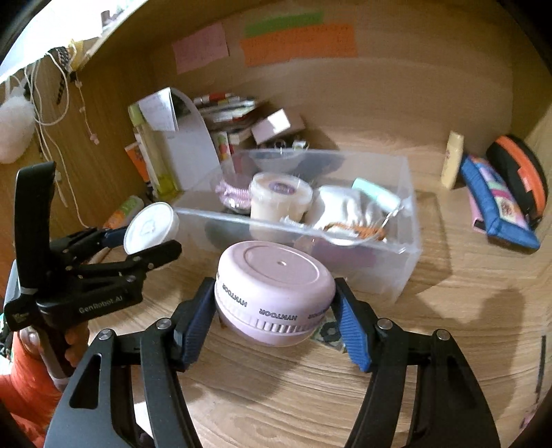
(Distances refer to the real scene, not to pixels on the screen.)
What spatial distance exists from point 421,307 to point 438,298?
25mm

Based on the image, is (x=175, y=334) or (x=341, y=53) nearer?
(x=175, y=334)

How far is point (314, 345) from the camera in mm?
162

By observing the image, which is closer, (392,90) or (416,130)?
(392,90)

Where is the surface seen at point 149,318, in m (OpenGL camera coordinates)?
(-0.145, -0.105, -0.204)

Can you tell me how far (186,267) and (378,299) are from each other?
23.1cm

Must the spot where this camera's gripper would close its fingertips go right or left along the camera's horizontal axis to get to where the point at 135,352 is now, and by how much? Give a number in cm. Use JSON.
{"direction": "left", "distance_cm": 5.2}

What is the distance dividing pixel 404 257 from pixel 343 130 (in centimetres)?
29.6

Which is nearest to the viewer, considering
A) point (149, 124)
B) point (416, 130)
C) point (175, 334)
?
point (175, 334)

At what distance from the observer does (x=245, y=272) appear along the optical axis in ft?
0.29

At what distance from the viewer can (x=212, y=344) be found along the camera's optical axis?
176 mm

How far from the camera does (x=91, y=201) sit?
0.32 m

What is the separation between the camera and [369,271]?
0.16 m

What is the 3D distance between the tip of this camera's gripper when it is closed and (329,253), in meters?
0.06

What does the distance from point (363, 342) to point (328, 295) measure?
0.101 ft

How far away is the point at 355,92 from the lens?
28.8 cm

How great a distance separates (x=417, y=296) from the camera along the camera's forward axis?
17.0 cm

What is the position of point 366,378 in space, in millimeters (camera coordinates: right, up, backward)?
(76, -121, -128)

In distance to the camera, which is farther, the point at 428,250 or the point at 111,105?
the point at 111,105

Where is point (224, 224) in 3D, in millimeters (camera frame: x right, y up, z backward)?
(-47, 4, -206)

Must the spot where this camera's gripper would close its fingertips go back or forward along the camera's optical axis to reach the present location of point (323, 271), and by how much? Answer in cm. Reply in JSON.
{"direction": "back", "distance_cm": 2.0}

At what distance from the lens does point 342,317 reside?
0.09 metres

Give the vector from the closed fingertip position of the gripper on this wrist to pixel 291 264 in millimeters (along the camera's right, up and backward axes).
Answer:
(8, 19, 21)

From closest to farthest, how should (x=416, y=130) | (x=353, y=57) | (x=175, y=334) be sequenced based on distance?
(x=175, y=334)
(x=353, y=57)
(x=416, y=130)

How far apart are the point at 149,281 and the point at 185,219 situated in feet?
0.35

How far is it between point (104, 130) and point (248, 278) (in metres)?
0.47

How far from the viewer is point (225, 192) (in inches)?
10.01
